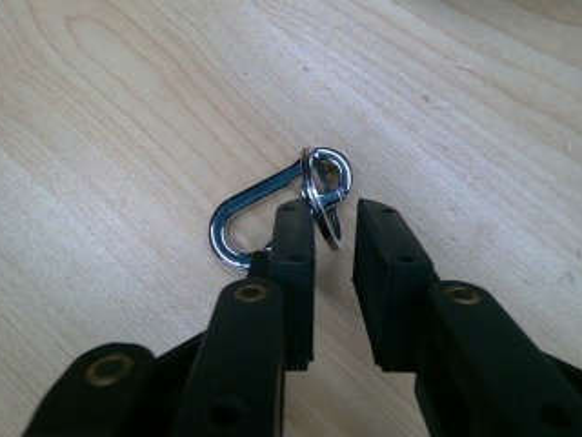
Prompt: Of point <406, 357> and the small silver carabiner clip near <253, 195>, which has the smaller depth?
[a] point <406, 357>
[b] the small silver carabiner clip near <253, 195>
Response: a

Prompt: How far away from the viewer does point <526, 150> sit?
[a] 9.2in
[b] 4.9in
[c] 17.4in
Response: b

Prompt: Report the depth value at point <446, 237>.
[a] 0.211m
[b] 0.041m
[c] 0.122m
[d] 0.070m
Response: c

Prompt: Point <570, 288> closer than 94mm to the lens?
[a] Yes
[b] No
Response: b

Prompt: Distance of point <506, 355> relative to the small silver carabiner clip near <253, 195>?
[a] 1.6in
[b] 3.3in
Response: b

